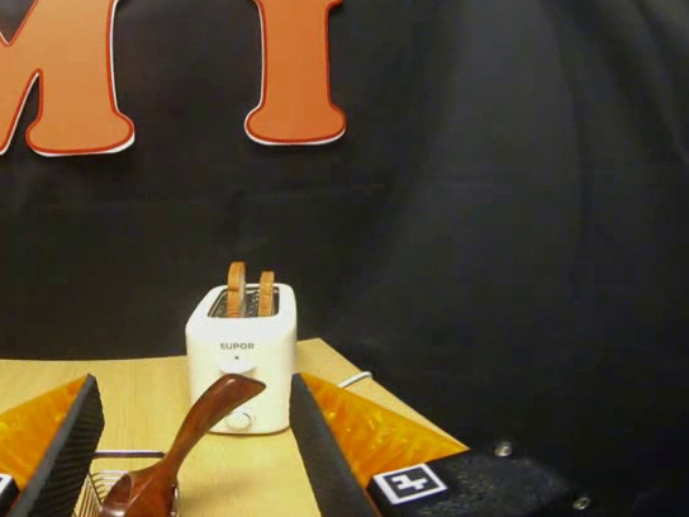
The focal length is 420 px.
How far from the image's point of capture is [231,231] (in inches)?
21.99

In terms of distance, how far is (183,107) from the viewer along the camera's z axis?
0.461 m

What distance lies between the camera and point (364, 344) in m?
0.727

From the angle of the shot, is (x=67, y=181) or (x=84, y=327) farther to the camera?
(x=84, y=327)

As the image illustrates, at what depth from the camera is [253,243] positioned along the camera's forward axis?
0.584 m

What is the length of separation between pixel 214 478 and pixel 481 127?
66.0 cm

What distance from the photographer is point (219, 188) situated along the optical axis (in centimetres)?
52.5

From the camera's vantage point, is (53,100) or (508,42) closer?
(53,100)

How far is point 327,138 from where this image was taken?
572 mm

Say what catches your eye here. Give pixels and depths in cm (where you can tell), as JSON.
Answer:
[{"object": "white toaster", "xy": [242, 349], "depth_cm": 39.9}, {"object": "brown wooden spoon", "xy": [189, 441]}]

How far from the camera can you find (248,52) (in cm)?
48.0

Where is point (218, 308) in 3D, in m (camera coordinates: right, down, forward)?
(-0.151, 0.072, 0.479)

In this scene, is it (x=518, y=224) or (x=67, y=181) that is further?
(x=518, y=224)

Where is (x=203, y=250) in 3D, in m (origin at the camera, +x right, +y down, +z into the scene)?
(-0.199, -0.012, 0.550)

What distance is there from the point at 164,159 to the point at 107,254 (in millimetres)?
173

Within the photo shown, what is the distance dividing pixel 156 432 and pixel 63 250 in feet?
1.012

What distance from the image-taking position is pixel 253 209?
0.562 metres

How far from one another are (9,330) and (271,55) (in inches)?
24.69
